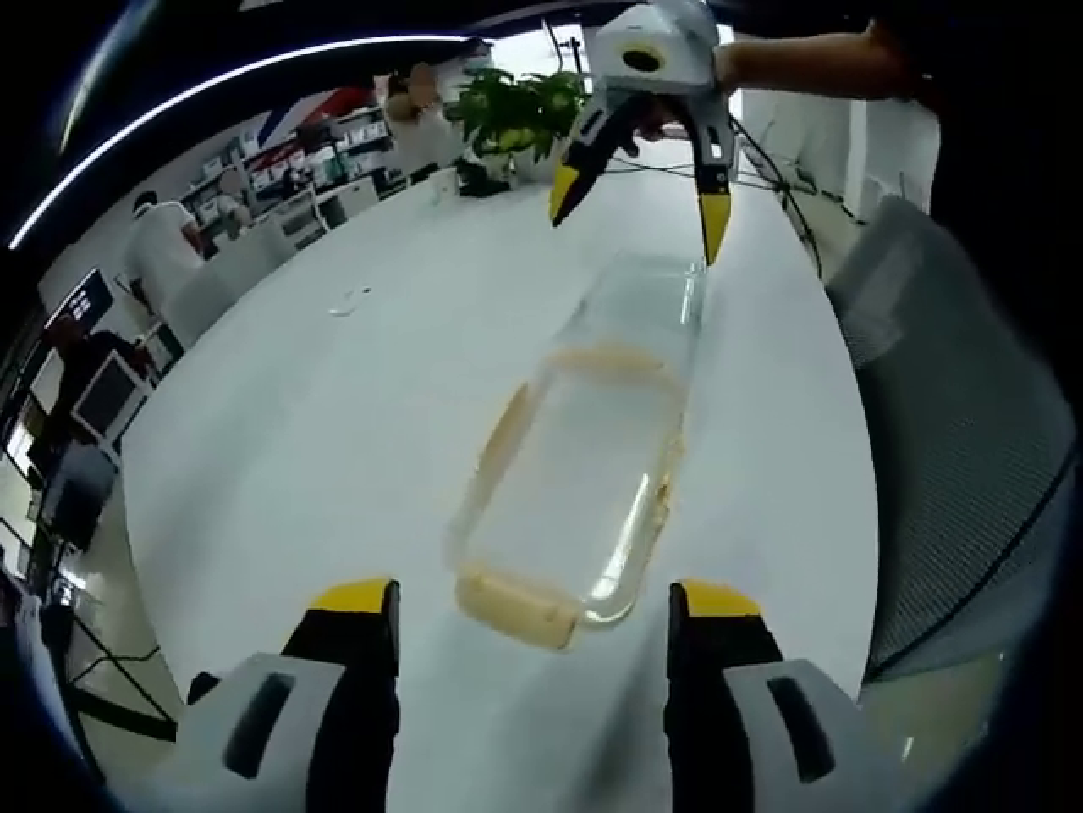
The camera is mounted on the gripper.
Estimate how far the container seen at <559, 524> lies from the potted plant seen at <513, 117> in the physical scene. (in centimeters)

83.0

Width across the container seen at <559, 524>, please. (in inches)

4.6

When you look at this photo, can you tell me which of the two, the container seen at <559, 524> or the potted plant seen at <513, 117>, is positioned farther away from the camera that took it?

potted plant

